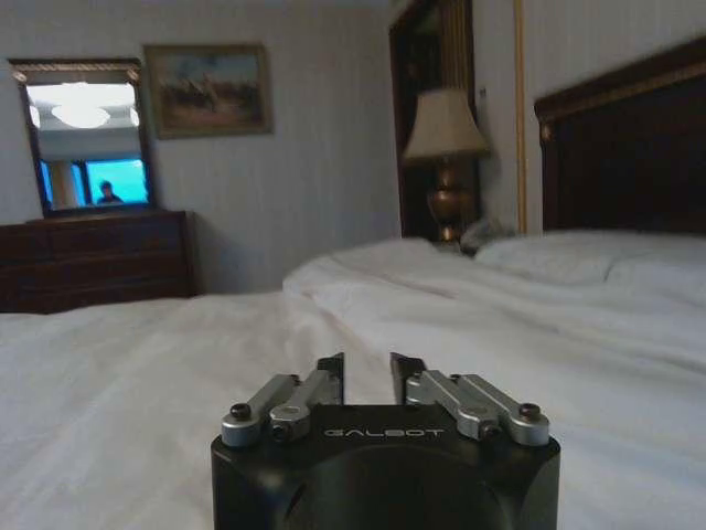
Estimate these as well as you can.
Prompt: Taking the point at (196,307) as the reference, how far behind it is the point at (179,114) in depth (m)? No need to be exact.
Response: Roughly 1.8 meters

Prompt: Taking the point at (19,347) as the reference, how far behind it is the point at (333,158) in depth (m)? No need to be exact.
Response: Roughly 2.5 meters

Prompt: which one closer to camera, the point at (396,154) or the point at (89,154)?
Response: The point at (89,154)

Prompt: Measure the point at (89,154) to the point at (333,158), straight line. (in m) No need to be exact.
Response: Roughly 1.7 meters

Prompt: How much distance separates the camera from the point at (231,123) (m)? No need to be exact.
Response: Roughly 3.1 meters

Prompt: How far from the point at (396,154) is the point at (179,114) (m)? No need to be exact.
Response: Roughly 1.6 meters

